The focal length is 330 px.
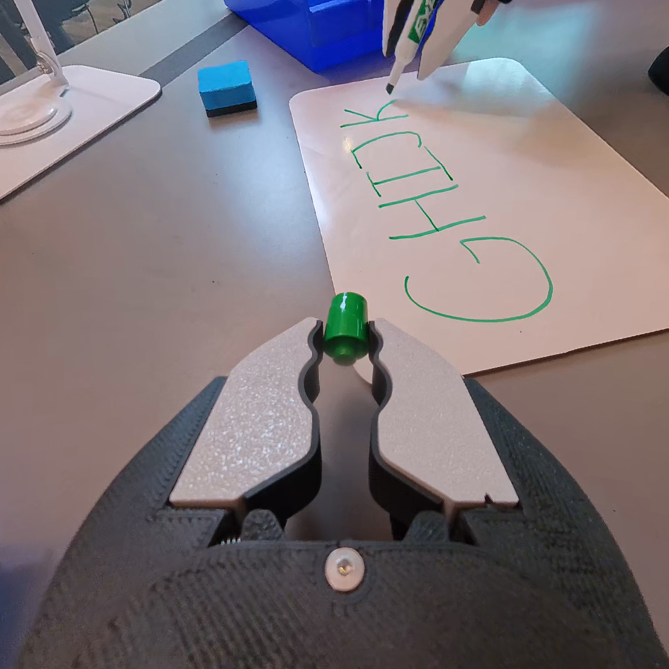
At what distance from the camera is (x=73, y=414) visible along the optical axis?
173 millimetres

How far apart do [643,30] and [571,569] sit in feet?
1.785

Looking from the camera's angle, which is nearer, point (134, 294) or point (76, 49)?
point (134, 294)

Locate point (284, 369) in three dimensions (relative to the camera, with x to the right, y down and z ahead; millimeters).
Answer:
(-15, 11, 98)

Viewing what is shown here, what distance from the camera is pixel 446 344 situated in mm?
173

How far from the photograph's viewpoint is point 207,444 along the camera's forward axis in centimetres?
7.5

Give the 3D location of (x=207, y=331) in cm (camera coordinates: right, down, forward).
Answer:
(-7.3, -0.1, 19.3)

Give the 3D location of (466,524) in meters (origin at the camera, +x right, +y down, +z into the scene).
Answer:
(0.024, 0.035, 0.058)

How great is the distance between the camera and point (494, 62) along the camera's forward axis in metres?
0.332

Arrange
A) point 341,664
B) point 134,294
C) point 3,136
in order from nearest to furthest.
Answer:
point 341,664
point 134,294
point 3,136

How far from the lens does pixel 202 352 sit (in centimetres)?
18.6

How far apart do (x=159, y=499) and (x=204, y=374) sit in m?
0.121

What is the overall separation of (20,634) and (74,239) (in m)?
0.229

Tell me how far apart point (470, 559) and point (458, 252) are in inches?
7.42

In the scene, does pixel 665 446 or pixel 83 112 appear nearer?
pixel 665 446

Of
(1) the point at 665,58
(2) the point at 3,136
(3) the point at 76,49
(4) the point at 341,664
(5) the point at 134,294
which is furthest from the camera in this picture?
(3) the point at 76,49

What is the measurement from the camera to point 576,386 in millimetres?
155

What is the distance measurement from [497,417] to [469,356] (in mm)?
93

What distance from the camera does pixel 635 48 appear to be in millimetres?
326

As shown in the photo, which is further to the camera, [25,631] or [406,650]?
[25,631]

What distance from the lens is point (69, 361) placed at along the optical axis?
19.1 centimetres

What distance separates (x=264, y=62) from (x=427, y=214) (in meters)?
0.303

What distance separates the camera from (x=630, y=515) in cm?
12.5
